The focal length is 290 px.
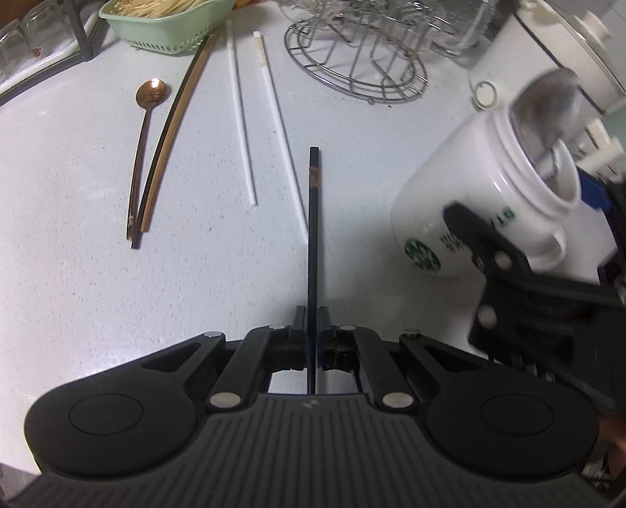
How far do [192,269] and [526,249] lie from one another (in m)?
0.205

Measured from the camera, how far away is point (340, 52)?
0.279m

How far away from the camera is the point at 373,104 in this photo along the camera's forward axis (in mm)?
261

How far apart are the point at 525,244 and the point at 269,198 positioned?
17.0 cm

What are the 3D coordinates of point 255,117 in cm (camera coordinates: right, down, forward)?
(-4.8, -10.9, 22.8)

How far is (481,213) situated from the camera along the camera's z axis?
132mm

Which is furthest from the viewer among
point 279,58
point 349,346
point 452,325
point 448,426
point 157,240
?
point 279,58

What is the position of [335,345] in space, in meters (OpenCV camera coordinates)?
(0.009, 0.037, 0.105)

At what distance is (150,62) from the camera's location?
23.0 centimetres

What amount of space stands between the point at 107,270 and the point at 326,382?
17.0 cm

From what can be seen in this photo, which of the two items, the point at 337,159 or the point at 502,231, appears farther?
the point at 337,159

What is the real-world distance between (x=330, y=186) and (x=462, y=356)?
167 mm

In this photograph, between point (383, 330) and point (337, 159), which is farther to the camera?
point (337, 159)

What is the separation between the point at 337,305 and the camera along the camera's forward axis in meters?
0.196

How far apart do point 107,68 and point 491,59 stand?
0.457m

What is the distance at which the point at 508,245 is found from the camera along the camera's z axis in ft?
0.357

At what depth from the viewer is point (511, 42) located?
0.714 ft

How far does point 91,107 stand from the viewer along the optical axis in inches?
7.99

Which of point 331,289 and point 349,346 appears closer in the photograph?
point 349,346

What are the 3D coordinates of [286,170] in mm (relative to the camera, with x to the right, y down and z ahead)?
(-20, -58, 219)

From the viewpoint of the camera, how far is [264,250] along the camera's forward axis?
197mm

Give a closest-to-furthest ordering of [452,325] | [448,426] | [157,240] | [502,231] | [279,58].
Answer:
[448,426] < [502,231] < [157,240] < [452,325] < [279,58]

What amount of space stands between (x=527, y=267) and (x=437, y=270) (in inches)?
3.86
